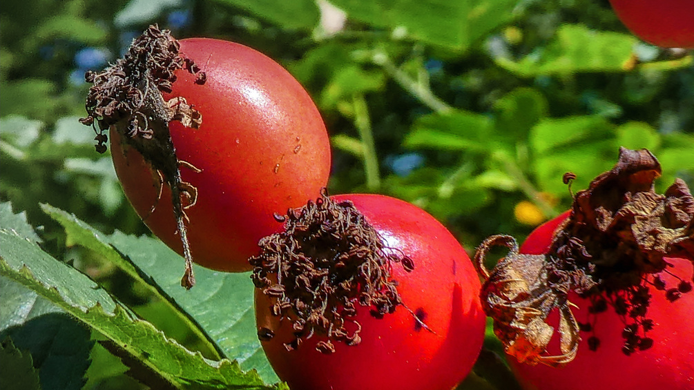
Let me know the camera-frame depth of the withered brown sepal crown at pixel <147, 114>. 0.105 metres
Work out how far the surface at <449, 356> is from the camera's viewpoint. 0.109 metres
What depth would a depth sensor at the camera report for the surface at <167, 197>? 0.107 metres
